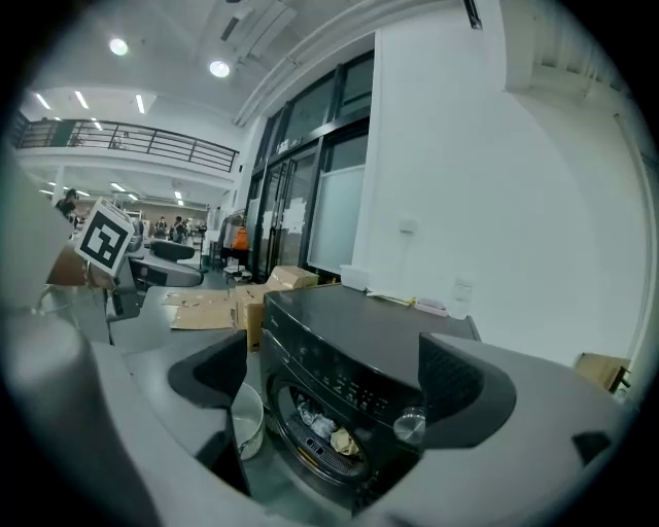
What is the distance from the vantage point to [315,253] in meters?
1.936

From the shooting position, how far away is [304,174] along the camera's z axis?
2.106m

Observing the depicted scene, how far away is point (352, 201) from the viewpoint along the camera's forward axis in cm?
158.4

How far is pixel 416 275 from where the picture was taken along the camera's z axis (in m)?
0.897

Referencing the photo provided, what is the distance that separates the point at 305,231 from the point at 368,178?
1074mm

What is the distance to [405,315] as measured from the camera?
458 mm

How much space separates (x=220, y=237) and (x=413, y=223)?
11.672 feet

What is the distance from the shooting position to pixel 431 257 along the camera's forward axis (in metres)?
0.836

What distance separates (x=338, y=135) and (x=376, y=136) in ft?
3.179

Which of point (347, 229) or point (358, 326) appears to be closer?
point (358, 326)

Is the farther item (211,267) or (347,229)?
(211,267)

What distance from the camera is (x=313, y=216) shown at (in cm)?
192.9

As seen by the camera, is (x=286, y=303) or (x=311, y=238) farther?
(x=311, y=238)

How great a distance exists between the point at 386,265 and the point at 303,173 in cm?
188.8

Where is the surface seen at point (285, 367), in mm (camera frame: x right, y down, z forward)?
(-117, 286, 363)

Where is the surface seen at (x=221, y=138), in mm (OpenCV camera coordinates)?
(-3055, -3506, 3217)

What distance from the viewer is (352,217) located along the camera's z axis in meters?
1.586

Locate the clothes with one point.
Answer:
(324, 432)
